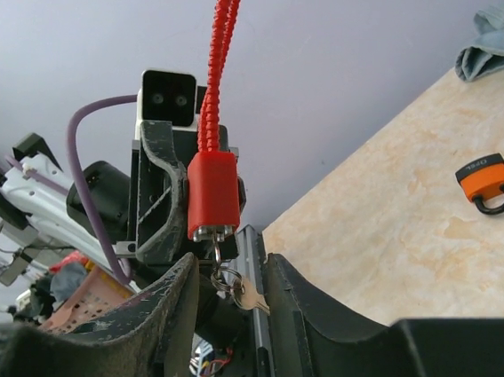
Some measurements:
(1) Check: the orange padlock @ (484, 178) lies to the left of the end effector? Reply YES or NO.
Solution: NO
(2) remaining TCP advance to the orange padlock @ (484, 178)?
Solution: 6.7 in
